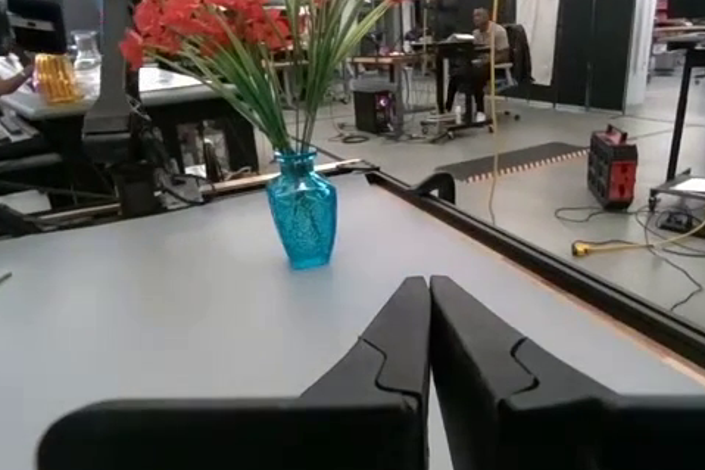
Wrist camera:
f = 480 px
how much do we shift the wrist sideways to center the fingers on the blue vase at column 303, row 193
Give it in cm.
left by 9.8cm
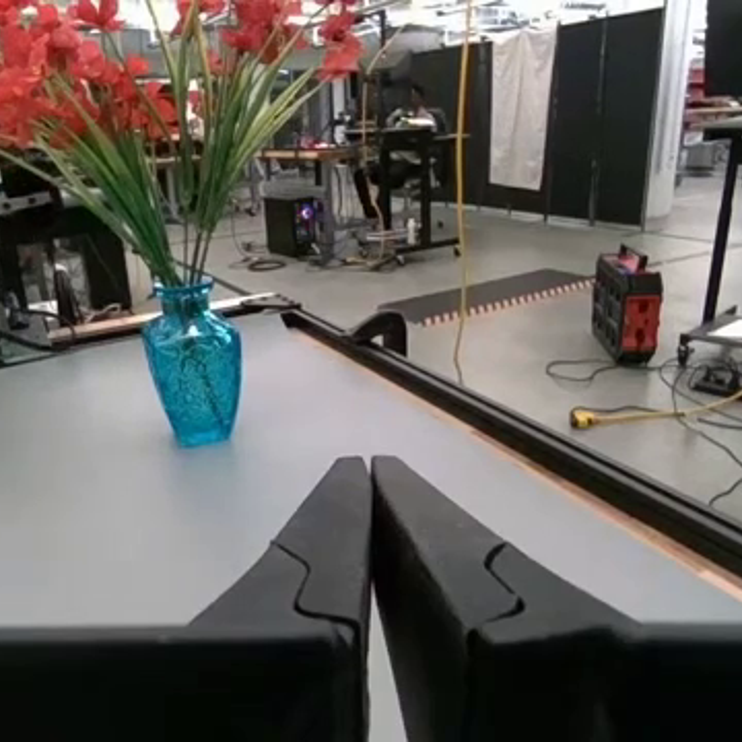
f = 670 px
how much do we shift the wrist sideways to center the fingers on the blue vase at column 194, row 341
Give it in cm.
left by 9.8cm
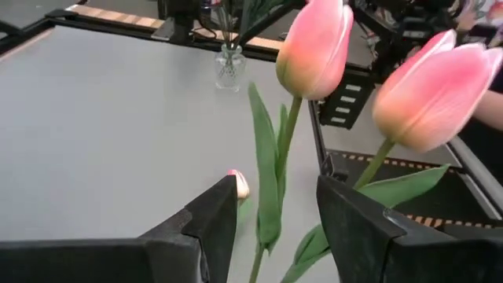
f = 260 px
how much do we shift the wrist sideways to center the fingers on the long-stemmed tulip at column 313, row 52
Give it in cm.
right by 1.4cm
